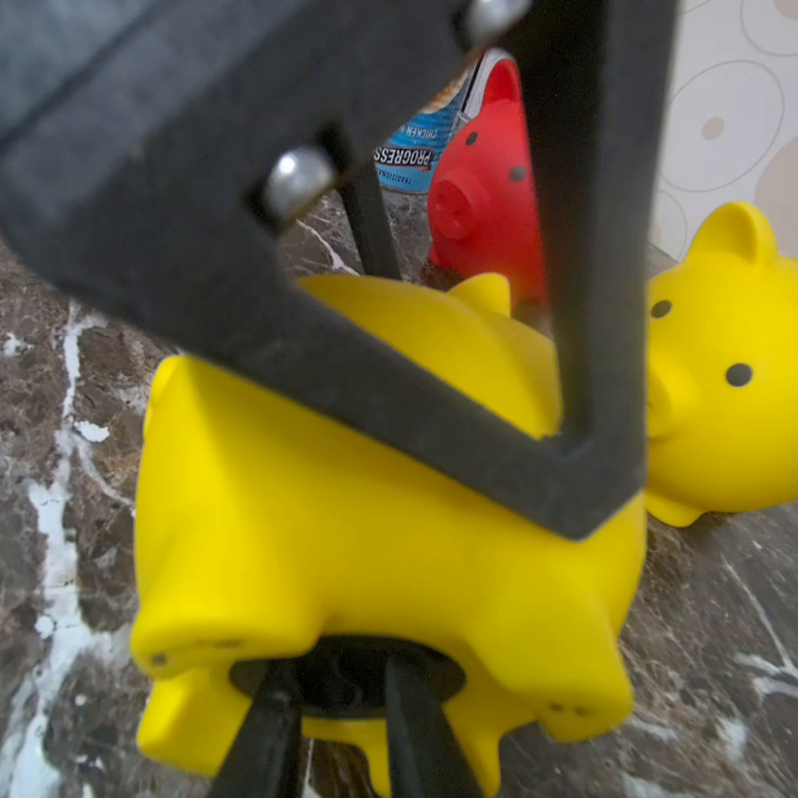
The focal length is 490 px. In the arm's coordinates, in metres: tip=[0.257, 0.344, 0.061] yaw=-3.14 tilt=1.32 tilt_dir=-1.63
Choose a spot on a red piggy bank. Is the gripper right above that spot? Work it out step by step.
Red piggy bank: pixel (484, 227)
Spot straight below the gripper: (343, 680)
Error right in the image ≈ 0.073 m
Error up in the image ≈ 0.219 m
Image right, in the arm's axes = (cos(yaw), sin(yaw)) = (cos(-3.14), sin(-3.14)) = (-1.000, -0.002)
Image up, in the arm's axes = (-sin(yaw), cos(yaw)) = (0.002, -1.000)
Move = error right × image right + error up × image up = 0.073 × (-1.000, -0.002) + 0.219 × (0.002, -1.000) = (-0.073, -0.219) m
New position = tip + move = (0.257, 0.344) + (-0.073, -0.219) = (0.184, 0.125) m
Length of the move = √((-0.073)² + (-0.219)²) = 0.231 m
Lined up (within 0.02 m)? 0.231 ≥ 0.02, so no
